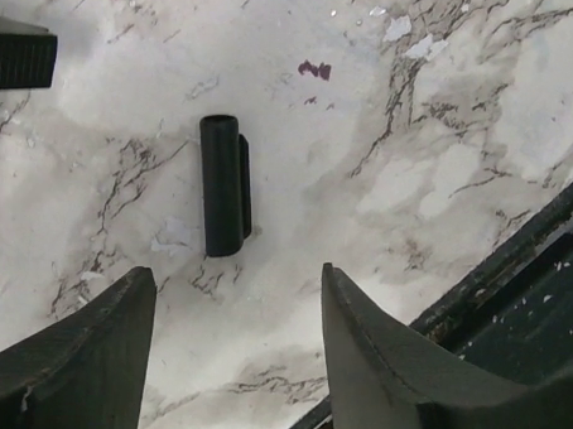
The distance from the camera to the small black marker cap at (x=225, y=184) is 0.158 meters.
